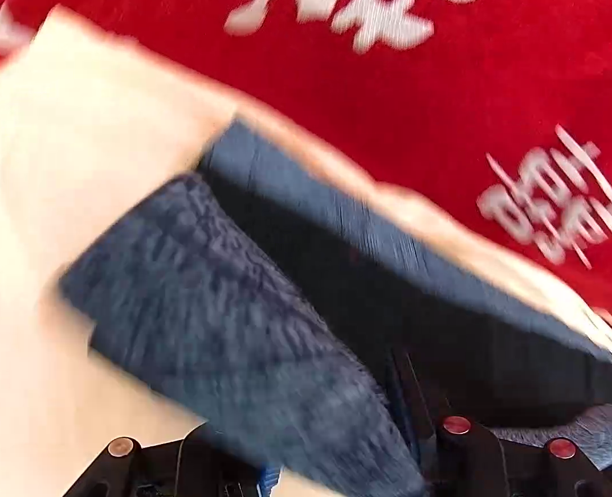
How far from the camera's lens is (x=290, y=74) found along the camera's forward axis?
0.960 feet

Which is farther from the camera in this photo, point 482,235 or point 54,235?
point 482,235

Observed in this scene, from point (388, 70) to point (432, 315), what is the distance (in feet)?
0.72

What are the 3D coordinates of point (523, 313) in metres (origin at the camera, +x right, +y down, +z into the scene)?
(0.250, 0.073, 0.345)

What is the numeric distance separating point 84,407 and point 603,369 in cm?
65.5

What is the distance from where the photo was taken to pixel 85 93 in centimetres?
23.7

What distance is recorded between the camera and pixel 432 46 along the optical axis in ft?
0.82

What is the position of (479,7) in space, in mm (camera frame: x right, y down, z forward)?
(138, -206, 217)

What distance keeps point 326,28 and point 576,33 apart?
0.762 feet

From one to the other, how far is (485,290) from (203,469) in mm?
340

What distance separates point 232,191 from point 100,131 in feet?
0.40

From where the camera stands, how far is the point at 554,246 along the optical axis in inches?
13.66

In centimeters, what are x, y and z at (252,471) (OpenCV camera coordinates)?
(-1.5, 5.6, 7.6)

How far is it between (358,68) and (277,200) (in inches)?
5.45

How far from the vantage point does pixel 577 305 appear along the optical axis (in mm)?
408

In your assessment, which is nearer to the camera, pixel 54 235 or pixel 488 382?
pixel 54 235

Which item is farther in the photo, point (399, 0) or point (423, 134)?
point (423, 134)

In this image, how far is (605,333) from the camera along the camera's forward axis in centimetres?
43.3

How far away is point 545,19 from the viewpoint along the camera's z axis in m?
0.21

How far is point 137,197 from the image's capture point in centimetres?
23.2

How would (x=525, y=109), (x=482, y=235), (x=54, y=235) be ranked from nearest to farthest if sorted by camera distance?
1. (x=54, y=235)
2. (x=525, y=109)
3. (x=482, y=235)

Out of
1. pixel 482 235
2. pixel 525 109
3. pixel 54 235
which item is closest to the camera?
pixel 54 235

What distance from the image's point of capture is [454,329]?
29.3 cm
